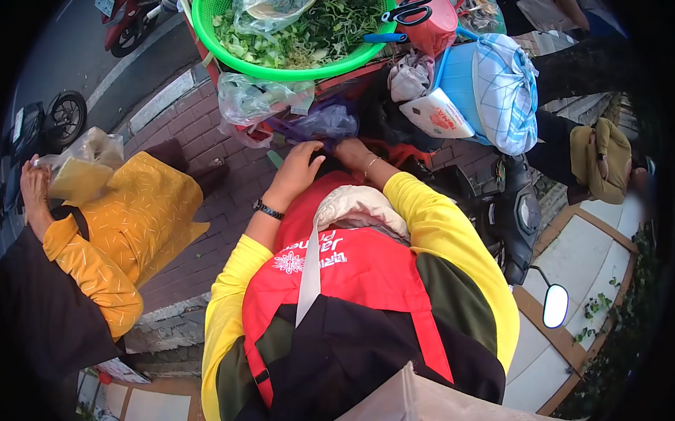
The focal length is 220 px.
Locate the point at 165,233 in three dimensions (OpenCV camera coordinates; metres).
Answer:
(-0.490, 0.068, 0.489)

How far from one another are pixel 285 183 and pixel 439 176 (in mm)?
821

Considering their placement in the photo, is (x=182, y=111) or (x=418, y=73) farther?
(x=182, y=111)

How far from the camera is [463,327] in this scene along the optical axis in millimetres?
158

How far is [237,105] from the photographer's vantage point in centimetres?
30.1

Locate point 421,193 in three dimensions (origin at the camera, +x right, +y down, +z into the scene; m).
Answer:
(0.167, -0.033, 0.416)

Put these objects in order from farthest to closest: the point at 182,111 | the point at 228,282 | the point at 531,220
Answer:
the point at 182,111, the point at 531,220, the point at 228,282

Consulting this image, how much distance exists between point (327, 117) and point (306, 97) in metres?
0.255

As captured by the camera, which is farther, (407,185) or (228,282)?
(407,185)

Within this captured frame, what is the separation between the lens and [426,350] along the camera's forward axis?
15.5 cm

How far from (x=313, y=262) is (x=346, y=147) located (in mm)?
355

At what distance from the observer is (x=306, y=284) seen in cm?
25.8

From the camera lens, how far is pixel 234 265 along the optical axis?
36.5cm

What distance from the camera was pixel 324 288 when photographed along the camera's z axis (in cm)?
24.7

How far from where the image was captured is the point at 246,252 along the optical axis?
37.1 cm

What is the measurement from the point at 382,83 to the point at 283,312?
1.617ft

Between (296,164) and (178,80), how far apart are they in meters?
1.244

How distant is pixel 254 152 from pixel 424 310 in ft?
4.214

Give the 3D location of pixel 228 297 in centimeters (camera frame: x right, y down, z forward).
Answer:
(-18.4, 14.8, 32.2)

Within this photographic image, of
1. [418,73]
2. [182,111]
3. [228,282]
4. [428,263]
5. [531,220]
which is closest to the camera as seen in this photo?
[428,263]

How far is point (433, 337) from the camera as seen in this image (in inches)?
6.44

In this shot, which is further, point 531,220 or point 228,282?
point 531,220

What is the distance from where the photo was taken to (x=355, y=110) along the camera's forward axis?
0.592m
